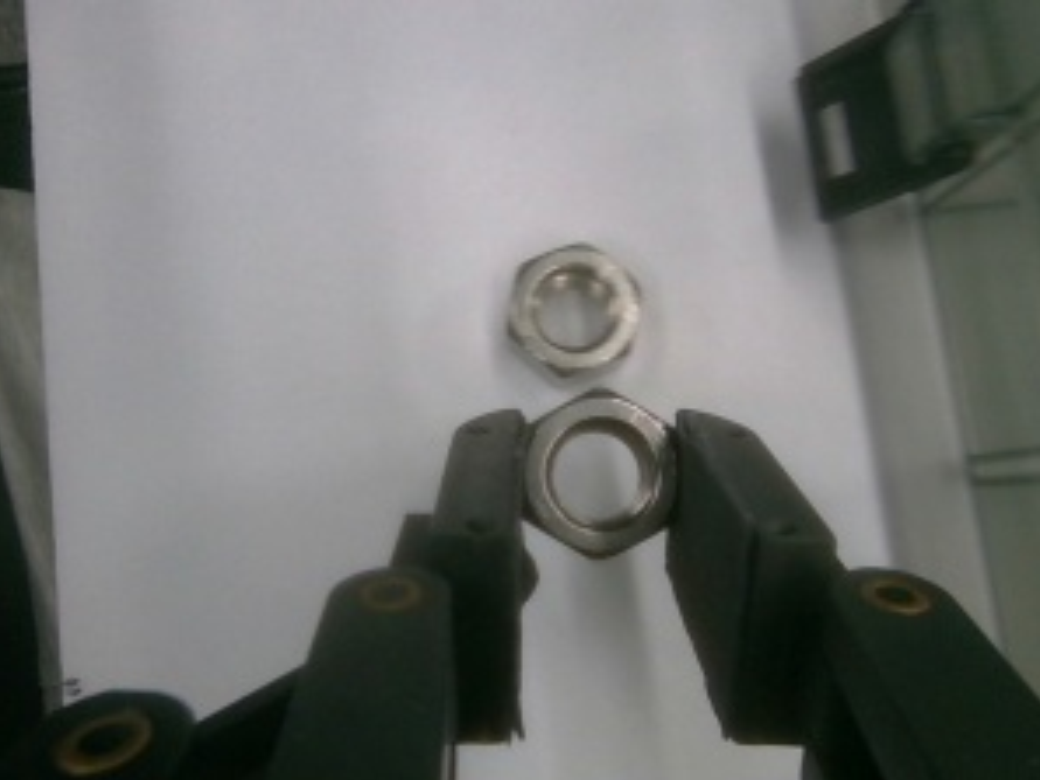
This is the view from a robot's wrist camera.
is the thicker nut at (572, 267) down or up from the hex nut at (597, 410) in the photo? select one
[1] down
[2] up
[2] up
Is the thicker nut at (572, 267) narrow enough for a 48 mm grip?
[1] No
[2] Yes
[2] Yes
